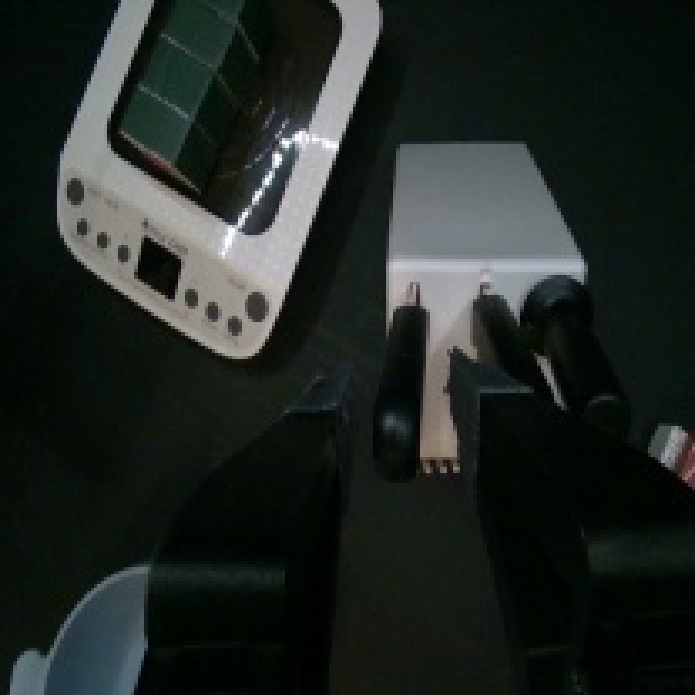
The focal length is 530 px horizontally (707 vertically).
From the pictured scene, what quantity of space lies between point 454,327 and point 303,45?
0.187 meters

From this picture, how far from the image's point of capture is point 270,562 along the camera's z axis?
74 mm

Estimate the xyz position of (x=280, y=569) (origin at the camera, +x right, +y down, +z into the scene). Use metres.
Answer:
(-0.009, 0.023, 0.073)

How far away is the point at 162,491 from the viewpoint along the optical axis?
1.056 feet

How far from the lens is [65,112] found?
35.1 cm

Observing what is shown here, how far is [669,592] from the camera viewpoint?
0.230 feet

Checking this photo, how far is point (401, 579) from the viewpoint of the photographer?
29.7 cm

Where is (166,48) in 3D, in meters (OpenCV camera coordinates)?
(-0.096, -0.118, 0.278)

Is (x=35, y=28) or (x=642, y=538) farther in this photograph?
(x=35, y=28)

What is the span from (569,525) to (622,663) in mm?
15

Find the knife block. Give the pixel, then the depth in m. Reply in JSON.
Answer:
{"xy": [481, 213], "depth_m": 0.209}

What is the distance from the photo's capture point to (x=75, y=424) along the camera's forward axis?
0.334 meters

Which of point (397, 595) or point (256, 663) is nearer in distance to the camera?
point (256, 663)

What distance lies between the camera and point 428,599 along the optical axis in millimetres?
294

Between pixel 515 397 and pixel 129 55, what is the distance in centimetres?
29.9

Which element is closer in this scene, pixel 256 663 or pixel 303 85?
pixel 256 663

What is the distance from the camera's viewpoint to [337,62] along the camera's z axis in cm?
29.9

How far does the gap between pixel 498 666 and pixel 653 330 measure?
6.41 inches
